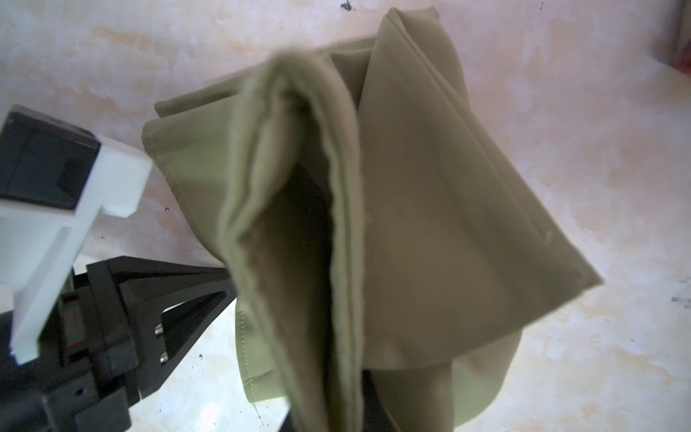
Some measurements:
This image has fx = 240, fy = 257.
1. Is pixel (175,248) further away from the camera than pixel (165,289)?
yes
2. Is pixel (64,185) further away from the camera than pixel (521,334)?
no
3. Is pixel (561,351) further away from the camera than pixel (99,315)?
yes
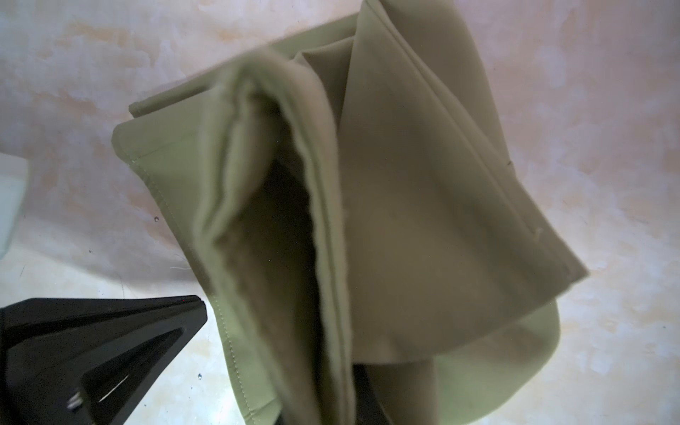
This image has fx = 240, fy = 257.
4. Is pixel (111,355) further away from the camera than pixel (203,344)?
no
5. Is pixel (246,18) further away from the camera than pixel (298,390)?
yes
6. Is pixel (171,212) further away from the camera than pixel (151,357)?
yes
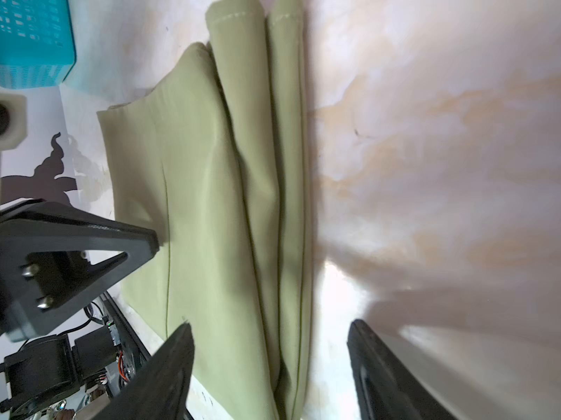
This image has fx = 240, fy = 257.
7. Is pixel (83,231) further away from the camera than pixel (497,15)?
yes
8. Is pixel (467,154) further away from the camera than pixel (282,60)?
no
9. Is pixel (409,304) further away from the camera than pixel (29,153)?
no
